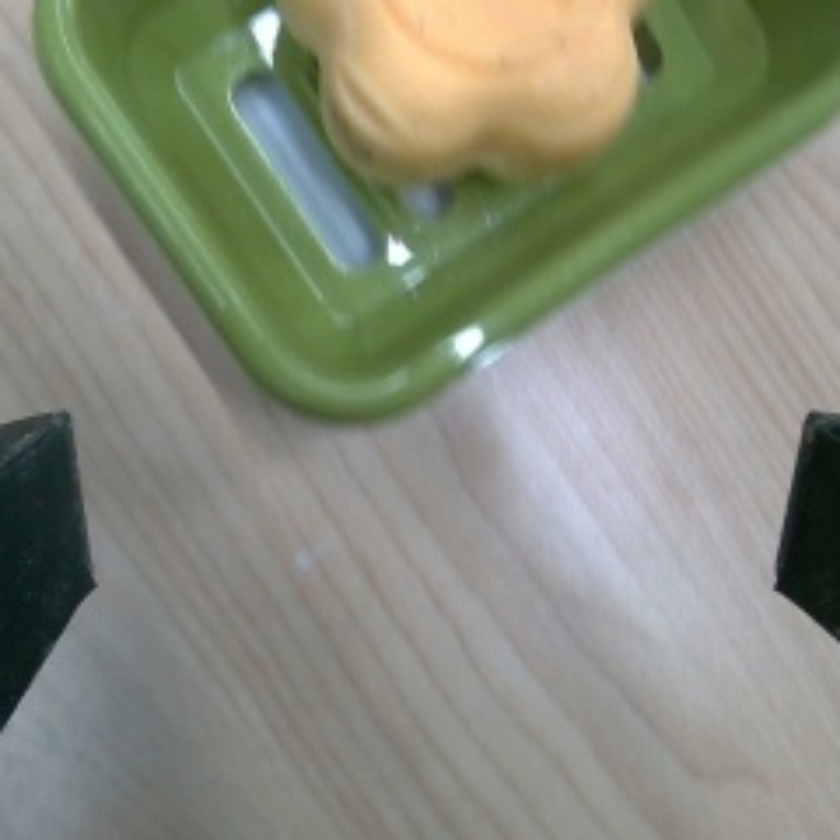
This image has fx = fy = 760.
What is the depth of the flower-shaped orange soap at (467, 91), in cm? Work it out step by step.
True size ≈ 4.9 cm
Edges: (323, 91), (635, 91)
Apparent size = 635 - 323 = 312 px
Depth = focal length * true size / apparent size = 760 * 4.9 / 312 = 11.9 cm
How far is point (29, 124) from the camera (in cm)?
14.6
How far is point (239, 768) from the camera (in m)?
0.157
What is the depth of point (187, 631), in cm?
15.4
